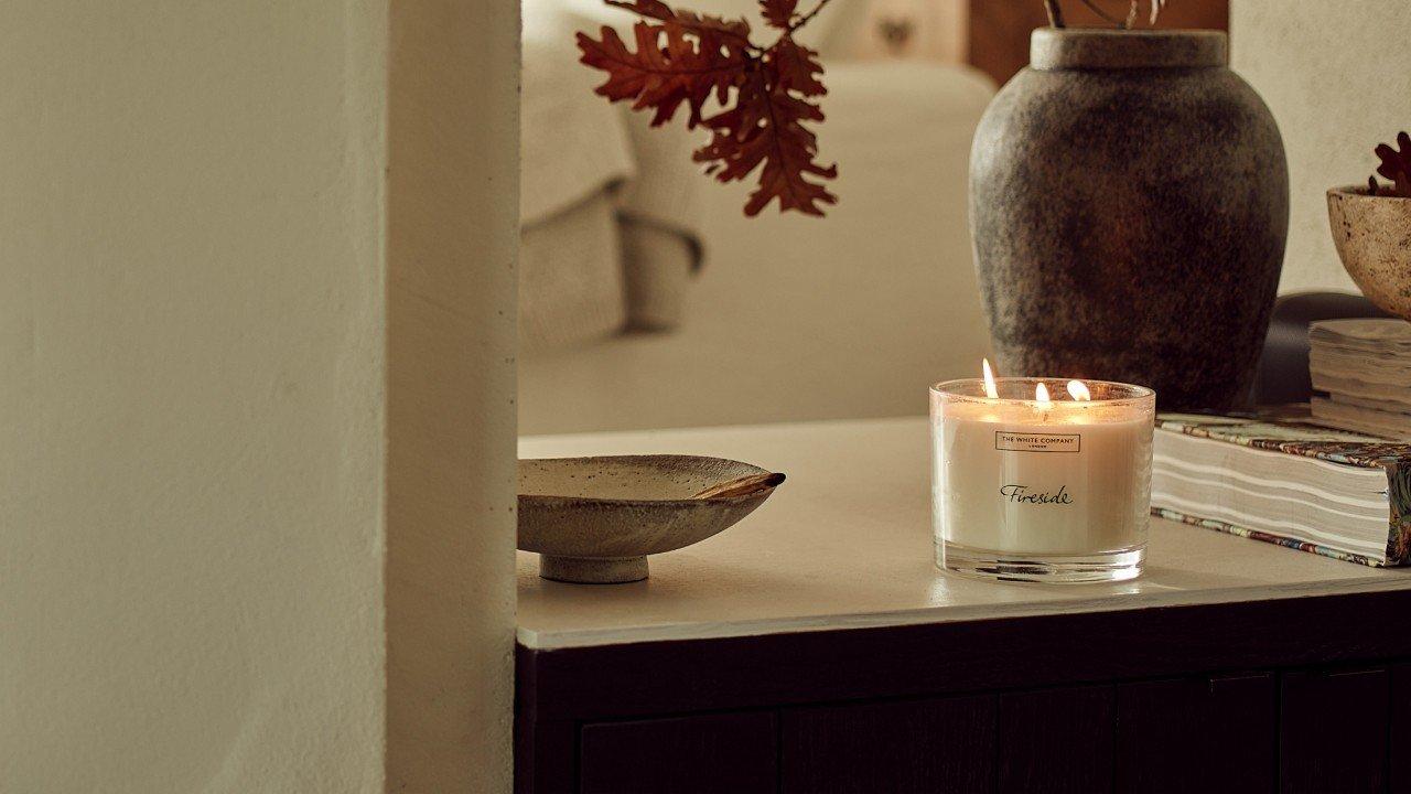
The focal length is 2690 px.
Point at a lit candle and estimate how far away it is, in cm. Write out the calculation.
Location: (1042, 478)
Endpoints: (935, 458), (1149, 497)
Apparent size = √((1149 − 935)² + (497 − 458)²) = 218 px
True size ≈ 14.4 cm
Depth = focal length × true size / apparent size = 2690 × 14.4 / 218 = 177.7 cm
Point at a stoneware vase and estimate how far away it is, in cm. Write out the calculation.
Location: (1130, 215)
Endpoints: (1102, 31), (1159, 407)
Apparent size = √((1159 − 1102)² + (407 − 31)²) = 380 px
True size ≈ 29.8 cm
Depth = focal length × true size / apparent size = 2690 × 29.8 / 380 = 211.0 cm
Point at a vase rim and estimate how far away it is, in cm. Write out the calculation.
Location: (1127, 49)
Endpoints: (1029, 49), (1228, 49)
Apparent size = 1228 − 1029 = 199 px
True size ≈ 15.6 cm
Depth = focal length × true size / apparent size = 2690 × 15.6 / 199 = 210.9 cm
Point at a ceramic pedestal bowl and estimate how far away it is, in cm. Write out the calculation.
Location: (629, 508)
Endpoints: (519, 528), (782, 481)
Apparent size = √((782 − 519)² + (528 − 481)²) = 267 px
True size ≈ 17.6 cm
Depth = focal length × true size / apparent size = 2690 × 17.6 / 267 = 177.3 cm
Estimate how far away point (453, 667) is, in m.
1.659
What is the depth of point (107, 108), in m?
1.575
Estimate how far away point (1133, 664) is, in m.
1.745
